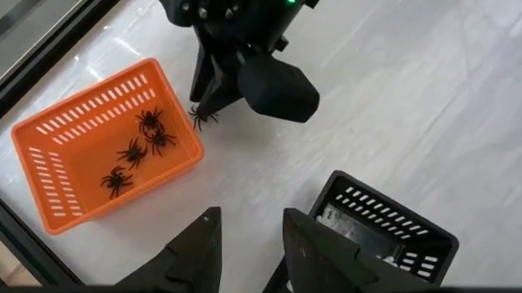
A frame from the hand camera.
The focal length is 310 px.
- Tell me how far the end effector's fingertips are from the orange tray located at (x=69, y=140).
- 28.7 centimeters
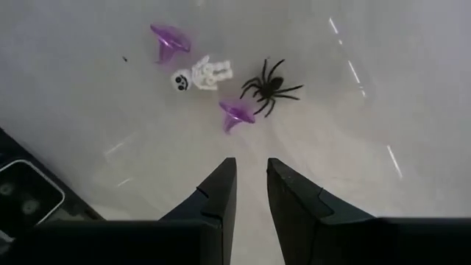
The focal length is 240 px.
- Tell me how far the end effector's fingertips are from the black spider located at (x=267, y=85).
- 5.8 centimeters
